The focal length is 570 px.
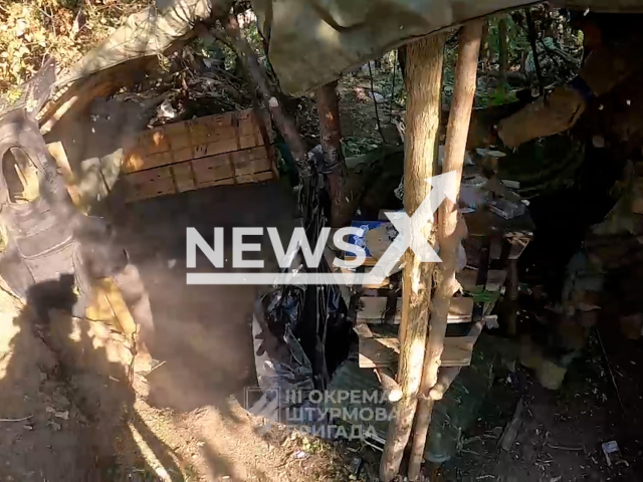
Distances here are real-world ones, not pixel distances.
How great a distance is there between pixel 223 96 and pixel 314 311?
205cm

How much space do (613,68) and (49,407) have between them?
11.9ft

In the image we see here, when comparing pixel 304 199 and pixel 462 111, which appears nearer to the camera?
pixel 462 111

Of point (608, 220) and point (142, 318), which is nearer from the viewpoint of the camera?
point (608, 220)

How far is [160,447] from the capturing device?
10.8 ft

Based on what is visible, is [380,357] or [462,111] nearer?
[462,111]

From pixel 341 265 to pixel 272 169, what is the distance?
6.49 ft

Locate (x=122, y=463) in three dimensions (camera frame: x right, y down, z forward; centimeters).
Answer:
(-111, 124, 315)

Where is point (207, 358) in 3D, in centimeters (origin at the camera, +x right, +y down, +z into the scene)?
(-78, 80, 386)

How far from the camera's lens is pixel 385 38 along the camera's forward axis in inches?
58.2

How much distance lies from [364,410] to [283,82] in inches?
83.3

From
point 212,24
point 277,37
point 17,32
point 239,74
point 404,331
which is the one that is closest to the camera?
point 277,37

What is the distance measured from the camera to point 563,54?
447 cm

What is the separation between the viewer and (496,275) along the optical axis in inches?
104

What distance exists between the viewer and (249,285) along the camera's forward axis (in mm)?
4301

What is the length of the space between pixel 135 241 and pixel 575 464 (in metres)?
3.30

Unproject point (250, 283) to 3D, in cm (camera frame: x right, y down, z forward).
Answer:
(-54, 32, 431)

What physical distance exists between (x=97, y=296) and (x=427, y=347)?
2097mm

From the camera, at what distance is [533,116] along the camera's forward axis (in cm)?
310

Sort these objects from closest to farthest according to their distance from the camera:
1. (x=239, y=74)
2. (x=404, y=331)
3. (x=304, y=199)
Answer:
(x=404, y=331) → (x=304, y=199) → (x=239, y=74)

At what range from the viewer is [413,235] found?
2064mm

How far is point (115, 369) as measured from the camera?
11.9ft

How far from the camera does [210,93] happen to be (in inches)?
175
